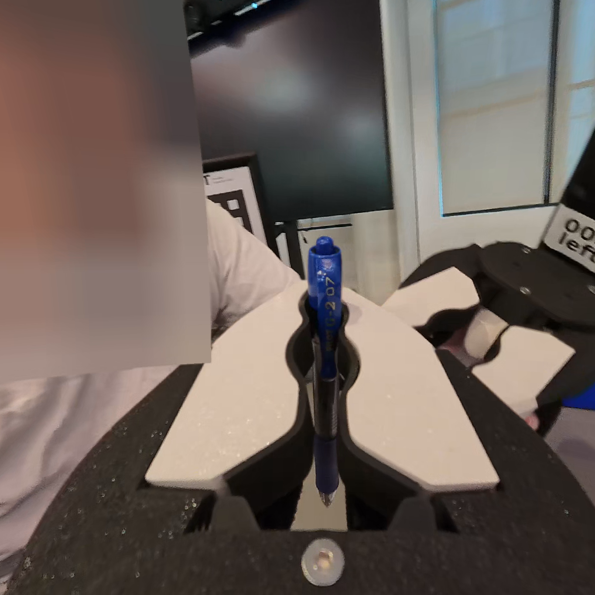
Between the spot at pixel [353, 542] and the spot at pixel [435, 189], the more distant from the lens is the spot at pixel [435, 189].
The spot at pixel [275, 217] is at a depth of 1.98 m.
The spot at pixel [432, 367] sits 0.08 m from the camera.
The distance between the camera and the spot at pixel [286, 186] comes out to 1.88 m.
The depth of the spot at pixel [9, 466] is 0.29 m.
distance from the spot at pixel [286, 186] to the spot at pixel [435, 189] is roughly 1.41 m
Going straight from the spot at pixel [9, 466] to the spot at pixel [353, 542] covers 0.35 m.
